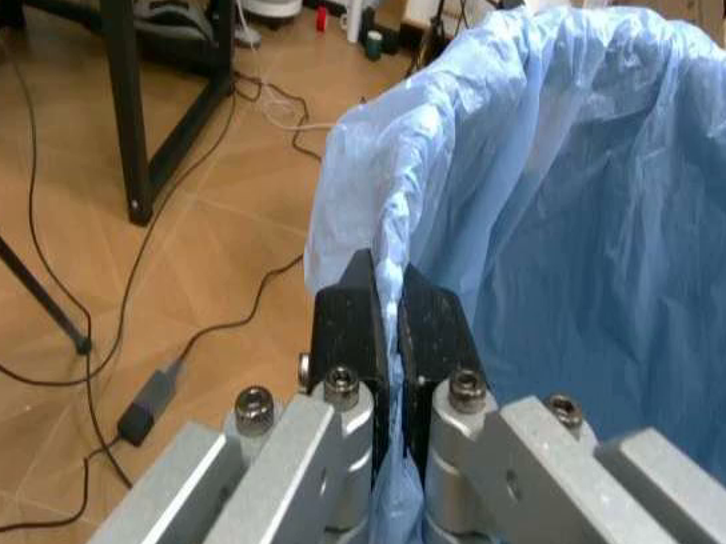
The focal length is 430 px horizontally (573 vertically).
What's the distance from my viewpoint to the surface at <35, 418>?
A) 85.1 cm B) 289.3 cm C) 156.9 cm
A
Distance of the surface at <140, 123> from the lens?
A) 109.1 cm B) 53.0 cm
A
In this image, which is closer: the crinkly light-blue bag at <587, 207> or the surface at <497, 338>?
A) the surface at <497, 338> B) the crinkly light-blue bag at <587, 207>
B
